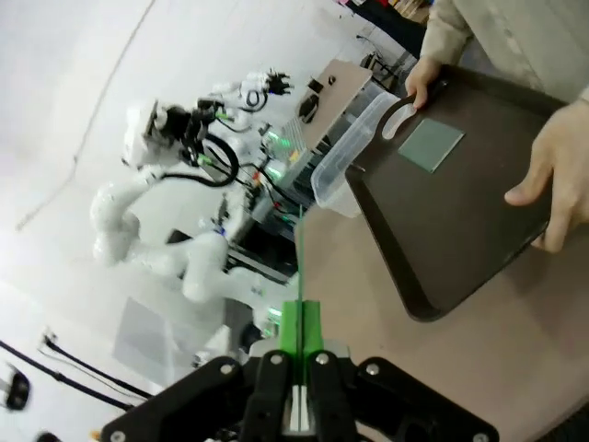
Point (409,149) and point (103,316): which of them is farther from the lens? Tell me briefly. Looks like point (103,316).
Tell me how far into the scene point (70,142) sits, measured from the camera. Tell me briefly. Roughly 122.6 inches from the viewpoint.
how far apart point (70,142) and point (178,262)
Tell me briefly. About 128.7 inches.
Does the camera see point (178,262) from a shorter distance than point (569,141)? Answer yes or no. No
Estimate the distance from the camera to point (510,407). Tell me briefly. 11.8 inches, roughly.
